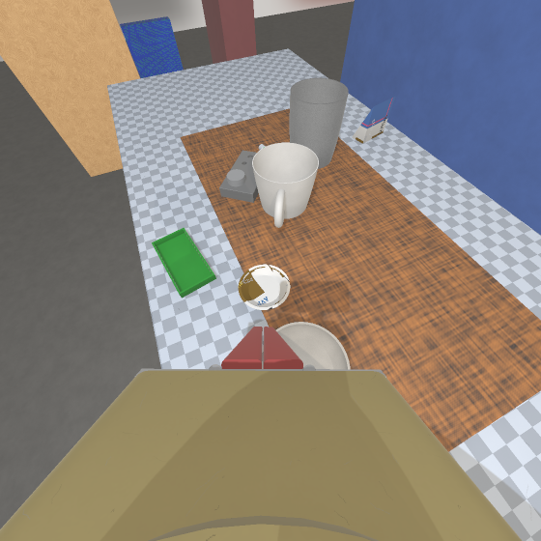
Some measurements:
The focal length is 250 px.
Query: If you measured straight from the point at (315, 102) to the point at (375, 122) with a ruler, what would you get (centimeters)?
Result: 12 centimetres
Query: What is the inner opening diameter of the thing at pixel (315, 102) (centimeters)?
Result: 8 centimetres
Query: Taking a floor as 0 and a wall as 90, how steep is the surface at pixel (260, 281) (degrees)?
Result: 1 degree
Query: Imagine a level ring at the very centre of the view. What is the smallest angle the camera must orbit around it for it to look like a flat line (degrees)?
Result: 58 degrees
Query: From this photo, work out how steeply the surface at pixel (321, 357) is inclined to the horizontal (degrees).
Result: 0 degrees
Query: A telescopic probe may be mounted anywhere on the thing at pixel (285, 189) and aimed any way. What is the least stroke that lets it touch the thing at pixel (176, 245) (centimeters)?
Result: 10 centimetres
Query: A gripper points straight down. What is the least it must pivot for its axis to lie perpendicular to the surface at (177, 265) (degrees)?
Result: 0 degrees
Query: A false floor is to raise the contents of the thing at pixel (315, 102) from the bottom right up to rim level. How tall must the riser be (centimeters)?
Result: 10 centimetres
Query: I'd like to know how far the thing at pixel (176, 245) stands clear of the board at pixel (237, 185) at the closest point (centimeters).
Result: 8 centimetres
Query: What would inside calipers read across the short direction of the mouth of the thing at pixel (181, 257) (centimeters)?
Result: 4 centimetres
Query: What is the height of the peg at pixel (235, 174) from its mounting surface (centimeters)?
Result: 1 centimetre
